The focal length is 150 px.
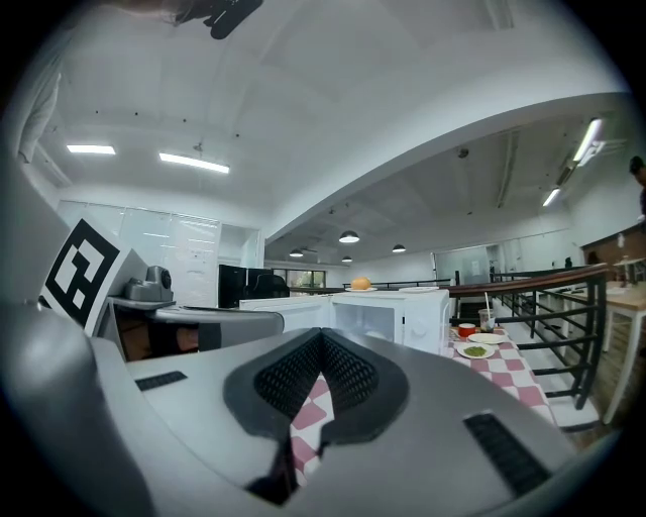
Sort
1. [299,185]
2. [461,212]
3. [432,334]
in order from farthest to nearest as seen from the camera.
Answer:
[461,212]
[299,185]
[432,334]

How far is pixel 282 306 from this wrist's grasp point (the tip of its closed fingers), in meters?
0.426

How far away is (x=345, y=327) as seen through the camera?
0.699 metres

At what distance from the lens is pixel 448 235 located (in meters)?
4.139

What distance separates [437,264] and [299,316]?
5997 millimetres

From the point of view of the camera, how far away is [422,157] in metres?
1.104

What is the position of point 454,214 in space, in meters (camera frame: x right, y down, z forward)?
(4.179, -1.349, 3.900)

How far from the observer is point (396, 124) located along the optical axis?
1.156 meters

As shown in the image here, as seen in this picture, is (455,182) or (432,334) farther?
(455,182)

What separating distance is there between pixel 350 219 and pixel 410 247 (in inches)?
95.37

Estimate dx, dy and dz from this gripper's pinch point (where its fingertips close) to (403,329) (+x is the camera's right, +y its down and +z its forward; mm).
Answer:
(244, 164, 293)

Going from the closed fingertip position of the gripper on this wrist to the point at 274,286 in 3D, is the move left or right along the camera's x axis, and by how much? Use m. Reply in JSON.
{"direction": "left", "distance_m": 0.528}

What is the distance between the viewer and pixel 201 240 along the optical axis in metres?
2.822

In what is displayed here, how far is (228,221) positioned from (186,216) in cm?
97.9

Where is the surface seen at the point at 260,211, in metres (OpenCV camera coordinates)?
(-1.594, -1.151, 3.632)

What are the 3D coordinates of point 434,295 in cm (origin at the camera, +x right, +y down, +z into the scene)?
(32.5, 11.3, 38.4)

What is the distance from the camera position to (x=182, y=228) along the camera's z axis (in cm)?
258.6

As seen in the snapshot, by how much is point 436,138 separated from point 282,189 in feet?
10.137

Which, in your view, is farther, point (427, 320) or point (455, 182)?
point (455, 182)

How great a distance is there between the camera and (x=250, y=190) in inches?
136.62

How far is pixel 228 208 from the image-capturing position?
320.8 cm

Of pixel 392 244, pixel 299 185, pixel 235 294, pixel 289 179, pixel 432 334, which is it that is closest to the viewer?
pixel 432 334

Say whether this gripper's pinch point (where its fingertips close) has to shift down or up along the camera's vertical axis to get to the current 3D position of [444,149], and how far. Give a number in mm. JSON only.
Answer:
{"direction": "up", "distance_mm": 990}

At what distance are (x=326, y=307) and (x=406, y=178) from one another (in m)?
3.484

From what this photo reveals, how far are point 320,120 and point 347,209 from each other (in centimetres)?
251.4

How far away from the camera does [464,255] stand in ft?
13.452
